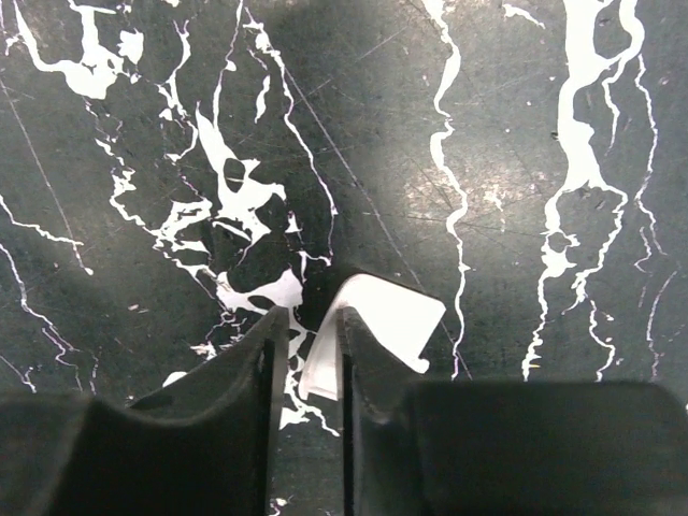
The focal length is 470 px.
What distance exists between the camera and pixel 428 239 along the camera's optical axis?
14.4 cm

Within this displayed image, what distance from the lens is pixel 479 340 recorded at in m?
0.159

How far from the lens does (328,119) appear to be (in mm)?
129

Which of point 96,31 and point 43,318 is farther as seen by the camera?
point 43,318

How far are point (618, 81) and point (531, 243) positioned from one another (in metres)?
0.050

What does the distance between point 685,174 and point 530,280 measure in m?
0.052

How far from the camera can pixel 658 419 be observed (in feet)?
0.107

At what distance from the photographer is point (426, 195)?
0.452ft

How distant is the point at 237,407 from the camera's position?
74 mm

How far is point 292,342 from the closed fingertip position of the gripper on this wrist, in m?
0.015

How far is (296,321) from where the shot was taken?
155 millimetres

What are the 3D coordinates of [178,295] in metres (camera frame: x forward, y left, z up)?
(0.150, 0.054, -0.012)

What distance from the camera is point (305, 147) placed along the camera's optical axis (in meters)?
0.132

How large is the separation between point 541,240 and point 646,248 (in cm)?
3.4

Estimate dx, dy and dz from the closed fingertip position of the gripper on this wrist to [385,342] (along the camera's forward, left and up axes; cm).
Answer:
(0.6, -2.5, -0.9)

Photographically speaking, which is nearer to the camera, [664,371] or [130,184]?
[130,184]

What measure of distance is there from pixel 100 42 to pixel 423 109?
8.7cm

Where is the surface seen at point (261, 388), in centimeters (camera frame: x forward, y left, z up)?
(10.1, 1.8, -2.9)

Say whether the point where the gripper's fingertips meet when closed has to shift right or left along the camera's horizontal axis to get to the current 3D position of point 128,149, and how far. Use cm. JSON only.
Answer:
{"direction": "left", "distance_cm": 5.0}

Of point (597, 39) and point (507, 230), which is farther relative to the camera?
point (507, 230)

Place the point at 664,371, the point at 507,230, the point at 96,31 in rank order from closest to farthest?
the point at 96,31 → the point at 507,230 → the point at 664,371

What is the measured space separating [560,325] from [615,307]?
18 millimetres

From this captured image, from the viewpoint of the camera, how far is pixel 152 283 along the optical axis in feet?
0.486

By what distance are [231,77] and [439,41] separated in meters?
0.055

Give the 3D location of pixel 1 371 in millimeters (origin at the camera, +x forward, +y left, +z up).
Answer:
(162, 122, -40)

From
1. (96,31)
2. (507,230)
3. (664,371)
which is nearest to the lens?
(96,31)

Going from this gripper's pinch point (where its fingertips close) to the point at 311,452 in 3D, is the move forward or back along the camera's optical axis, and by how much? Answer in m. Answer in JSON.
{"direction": "forward", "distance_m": 0.031}
